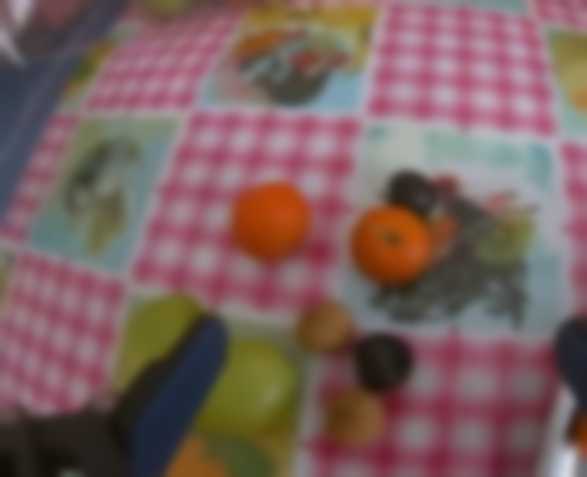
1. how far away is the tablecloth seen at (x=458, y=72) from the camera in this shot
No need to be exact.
About 23 cm.
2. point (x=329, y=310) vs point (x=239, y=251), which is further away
Point (x=239, y=251).
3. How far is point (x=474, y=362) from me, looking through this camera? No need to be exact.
About 17 cm.
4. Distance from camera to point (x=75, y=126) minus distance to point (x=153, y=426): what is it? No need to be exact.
About 22 cm.
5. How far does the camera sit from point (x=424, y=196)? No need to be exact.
About 19 cm.
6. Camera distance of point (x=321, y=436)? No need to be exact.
About 17 cm.
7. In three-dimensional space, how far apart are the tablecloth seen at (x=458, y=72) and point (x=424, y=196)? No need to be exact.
About 11 cm.
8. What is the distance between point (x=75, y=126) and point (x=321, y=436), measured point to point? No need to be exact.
About 30 cm.
